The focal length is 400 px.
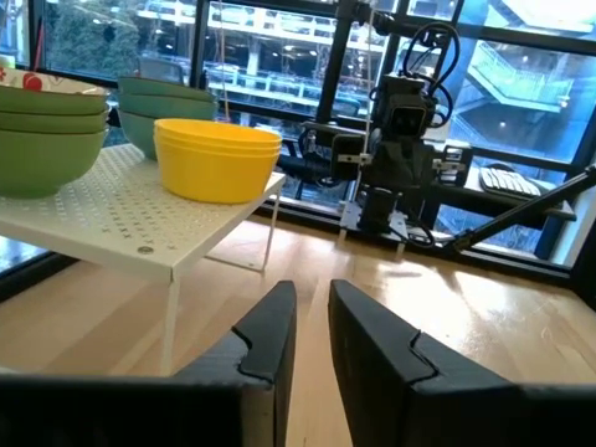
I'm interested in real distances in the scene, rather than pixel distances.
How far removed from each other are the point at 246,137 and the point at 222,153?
9.0cm

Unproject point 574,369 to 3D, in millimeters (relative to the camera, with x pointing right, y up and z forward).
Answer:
(308, -164, 471)

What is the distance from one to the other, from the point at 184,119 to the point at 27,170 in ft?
0.584

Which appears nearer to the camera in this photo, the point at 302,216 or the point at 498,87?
the point at 302,216

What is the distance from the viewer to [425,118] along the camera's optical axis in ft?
1.897

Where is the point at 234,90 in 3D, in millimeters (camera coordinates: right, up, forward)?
(-385, 796, 2383)

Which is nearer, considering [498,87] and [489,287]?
[489,287]

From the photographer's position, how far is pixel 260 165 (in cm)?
36.6

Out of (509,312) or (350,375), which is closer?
(350,375)

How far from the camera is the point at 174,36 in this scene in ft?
7.764

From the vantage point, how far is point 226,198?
0.360m

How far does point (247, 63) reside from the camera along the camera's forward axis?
7.687 ft

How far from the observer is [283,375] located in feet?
0.240

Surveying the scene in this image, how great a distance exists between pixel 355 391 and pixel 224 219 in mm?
256

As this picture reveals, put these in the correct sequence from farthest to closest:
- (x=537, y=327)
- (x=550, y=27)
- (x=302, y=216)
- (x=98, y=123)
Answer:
(x=550, y=27) → (x=302, y=216) → (x=537, y=327) → (x=98, y=123)

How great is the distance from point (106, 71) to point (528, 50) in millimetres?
2430

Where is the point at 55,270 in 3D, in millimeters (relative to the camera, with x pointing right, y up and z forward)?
(-290, -56, 455)

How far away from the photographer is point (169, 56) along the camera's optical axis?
240.1cm

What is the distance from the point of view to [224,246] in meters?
0.621

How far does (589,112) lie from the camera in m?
2.149

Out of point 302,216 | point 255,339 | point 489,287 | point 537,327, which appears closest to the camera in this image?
point 255,339

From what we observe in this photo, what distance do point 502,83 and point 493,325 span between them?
2045mm

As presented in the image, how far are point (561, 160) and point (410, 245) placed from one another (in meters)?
1.929
